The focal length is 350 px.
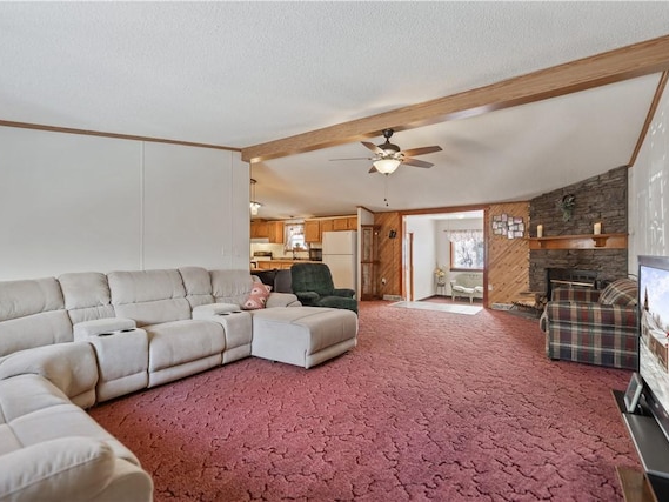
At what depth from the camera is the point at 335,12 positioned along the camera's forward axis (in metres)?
1.97

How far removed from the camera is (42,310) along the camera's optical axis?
9.92 ft

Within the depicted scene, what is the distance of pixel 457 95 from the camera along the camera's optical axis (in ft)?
10.2

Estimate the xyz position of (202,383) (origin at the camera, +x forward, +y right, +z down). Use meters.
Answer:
(3.12, -1.15, 1.16)

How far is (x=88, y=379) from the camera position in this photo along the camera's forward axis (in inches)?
101

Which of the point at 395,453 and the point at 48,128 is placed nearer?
the point at 395,453

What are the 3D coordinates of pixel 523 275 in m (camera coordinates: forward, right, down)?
(6.66, 3.63, 0.47)

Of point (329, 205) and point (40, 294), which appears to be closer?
point (40, 294)

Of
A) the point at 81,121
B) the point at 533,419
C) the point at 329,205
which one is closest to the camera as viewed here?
the point at 533,419

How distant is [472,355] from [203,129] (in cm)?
396

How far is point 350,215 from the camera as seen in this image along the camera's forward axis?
336 inches

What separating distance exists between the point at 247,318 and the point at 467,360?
7.80 feet

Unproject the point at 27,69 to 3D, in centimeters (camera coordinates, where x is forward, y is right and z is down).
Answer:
(261, -221, -131)

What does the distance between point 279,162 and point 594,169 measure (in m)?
4.76

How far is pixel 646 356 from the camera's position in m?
1.63

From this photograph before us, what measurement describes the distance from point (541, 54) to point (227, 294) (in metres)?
3.91

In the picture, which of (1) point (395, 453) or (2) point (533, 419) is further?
(2) point (533, 419)

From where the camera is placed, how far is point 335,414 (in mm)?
2542

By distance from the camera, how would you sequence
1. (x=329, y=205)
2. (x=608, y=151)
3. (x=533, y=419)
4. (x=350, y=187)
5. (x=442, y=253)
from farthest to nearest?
1. (x=442, y=253)
2. (x=329, y=205)
3. (x=350, y=187)
4. (x=608, y=151)
5. (x=533, y=419)

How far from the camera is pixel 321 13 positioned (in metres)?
1.98

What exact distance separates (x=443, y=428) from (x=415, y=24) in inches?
100

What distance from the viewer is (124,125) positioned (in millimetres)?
3774

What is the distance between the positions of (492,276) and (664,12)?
5.51m
